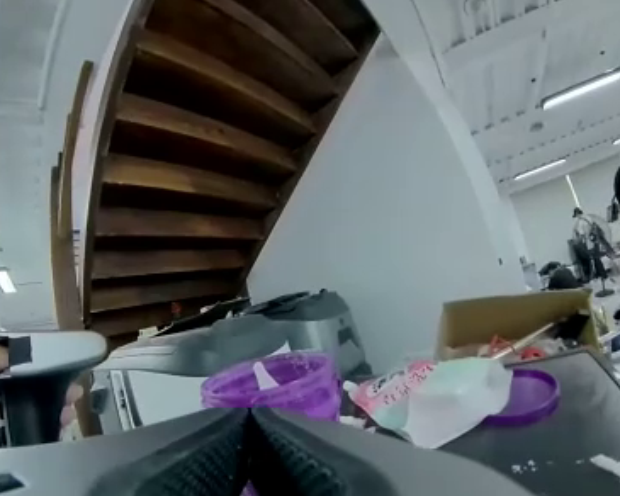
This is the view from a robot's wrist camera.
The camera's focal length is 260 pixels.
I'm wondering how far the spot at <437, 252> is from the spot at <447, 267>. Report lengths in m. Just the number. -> 0.10
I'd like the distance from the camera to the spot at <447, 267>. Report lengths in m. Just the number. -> 1.38
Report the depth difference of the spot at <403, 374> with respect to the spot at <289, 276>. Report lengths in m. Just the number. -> -1.42
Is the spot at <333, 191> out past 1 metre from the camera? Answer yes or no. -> Yes
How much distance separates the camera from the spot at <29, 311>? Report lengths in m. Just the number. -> 2.33
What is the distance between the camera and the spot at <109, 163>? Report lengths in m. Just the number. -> 0.91
